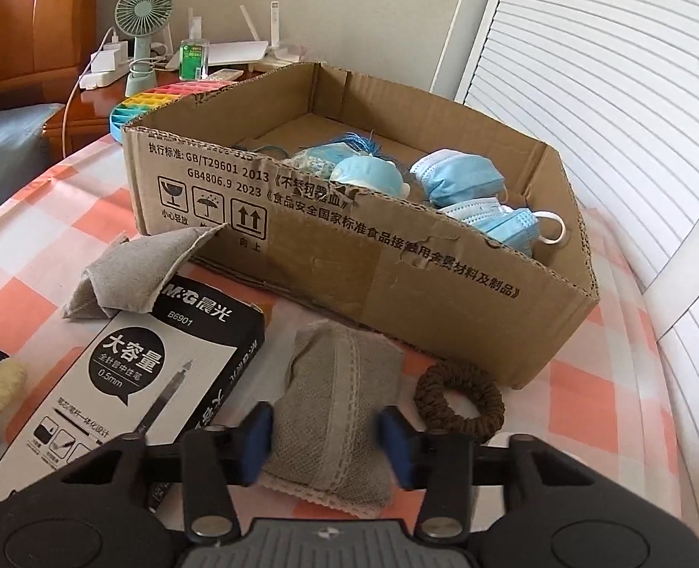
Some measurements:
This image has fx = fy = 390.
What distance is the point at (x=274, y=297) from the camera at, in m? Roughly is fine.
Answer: 0.21 m
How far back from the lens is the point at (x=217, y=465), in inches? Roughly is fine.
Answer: 3 in
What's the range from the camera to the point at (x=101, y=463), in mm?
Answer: 67 mm
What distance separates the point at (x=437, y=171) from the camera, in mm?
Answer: 257 mm
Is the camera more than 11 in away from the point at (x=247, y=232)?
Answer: no
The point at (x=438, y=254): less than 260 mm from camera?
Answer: yes
